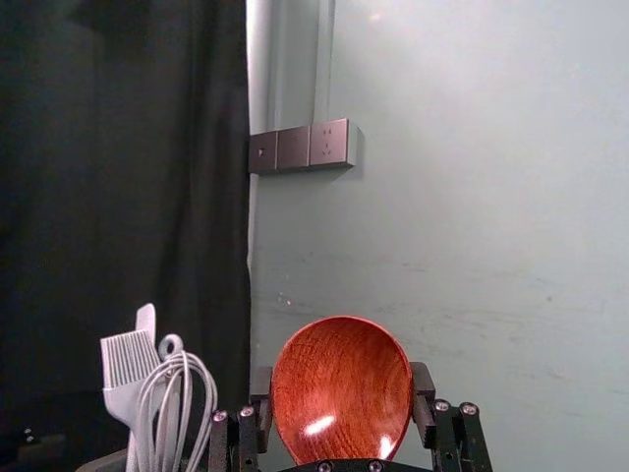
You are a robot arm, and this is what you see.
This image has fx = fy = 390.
Prompt: I need to know if pixel x=589, y=362 is closer than 31 centimetres to the camera. Yes or no?
Response: no

Prompt: How far from pixel x=467, y=294 is pixel x=191, y=42? (in cm) Round it. Say it as you would aloud.
Response: seventy-five centimetres

Prompt: From the camera, how far is pixel x=327, y=72? (in cm) Round it. Say it as you would aloud.
Response: eighty-one centimetres

Prompt: From the viewpoint of this shot, is pixel x=191, y=42 under 30 centimetres away? Yes or no?
Response: no

Prompt: Find the depth of pixel x=467, y=294. (in cm) Round it. Say it as you would aloud.
Response: sixty-five centimetres

Prompt: For this image, determine the depth of pixel x=605, y=442. (in cm) Round it. Say it as you would aloud.
Response: fifty-four centimetres

Prompt: Pixel x=337, y=310 is how far from the camera? (in cm) Round it. Say it as you would aloud.
Response: seventy-nine centimetres

